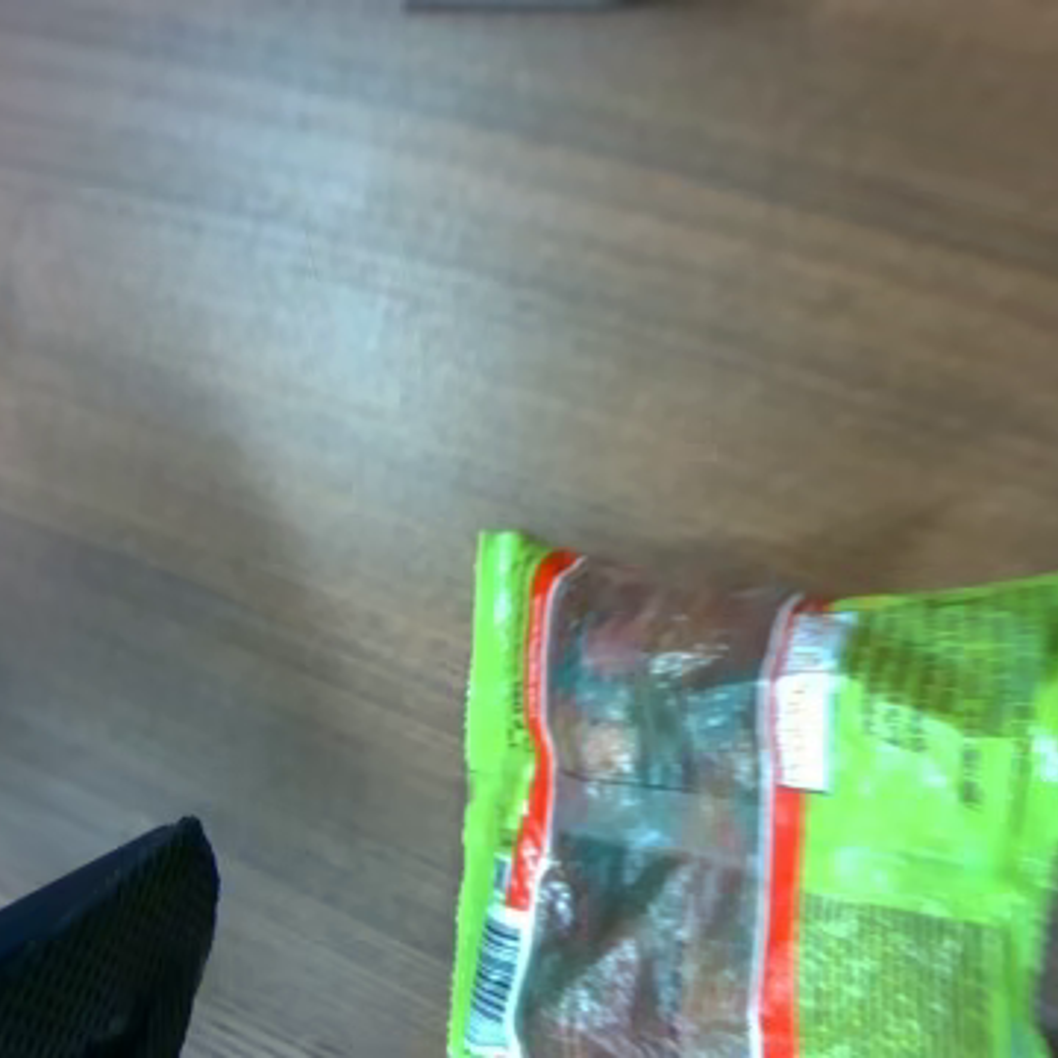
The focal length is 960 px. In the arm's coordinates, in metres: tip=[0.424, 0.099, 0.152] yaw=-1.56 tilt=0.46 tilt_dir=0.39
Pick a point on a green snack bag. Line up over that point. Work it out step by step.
Green snack bag: at (777, 768)
Where the gripper would land: (767, 695)
Error right in the image ≈ 0.003 m
Error up in the image ≈ -0.015 m
Image right, in the arm's axes = (cos(yaw), sin(yaw)) = (cos(-1.56), sin(-1.56)) = (0.011, -1.000)
Image up, in the arm's axes = (-sin(yaw), cos(yaw)) = (1.000, 0.011)
Move = error right × image right + error up × image up = 0.003 × (0.011, -1.000) + (-0.015) × (1.000, 0.011) = (-0.015, -0.003) m
New position = tip + move = (0.424, 0.099) + (-0.015, -0.003) = (0.409, 0.096) m
Length of the move = √((-0.015)² + (-0.003)²) = 0.015 m
Lined up to begin with (within 0.02 m)? 0.015 < 0.02, so yes
